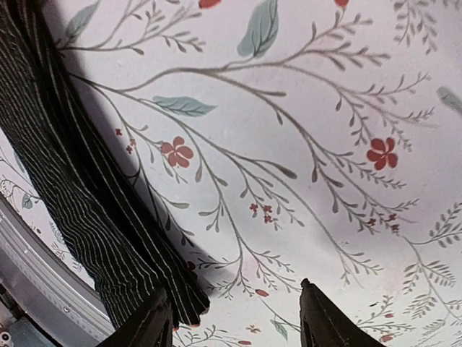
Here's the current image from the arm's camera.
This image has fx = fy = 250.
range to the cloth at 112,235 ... 12.0 cm
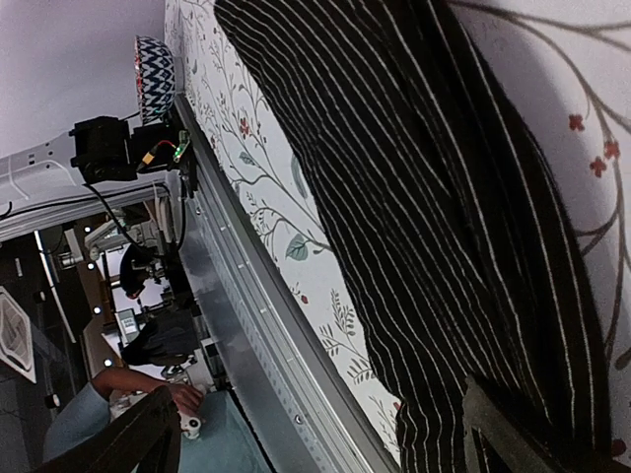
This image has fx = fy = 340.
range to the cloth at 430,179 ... 8.5 cm
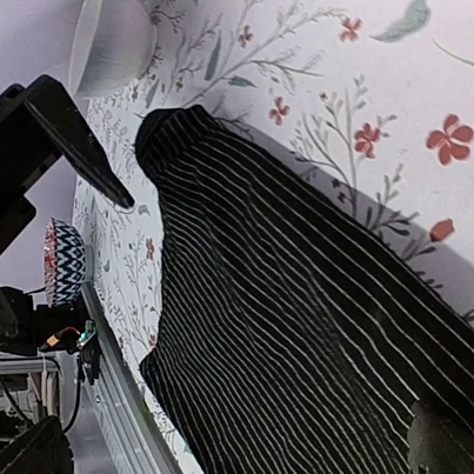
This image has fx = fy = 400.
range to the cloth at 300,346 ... 16.0 cm
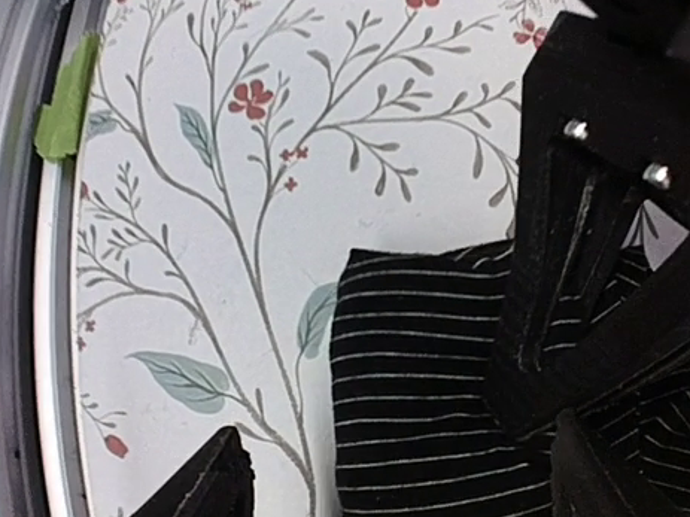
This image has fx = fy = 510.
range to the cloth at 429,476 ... 10.7 cm
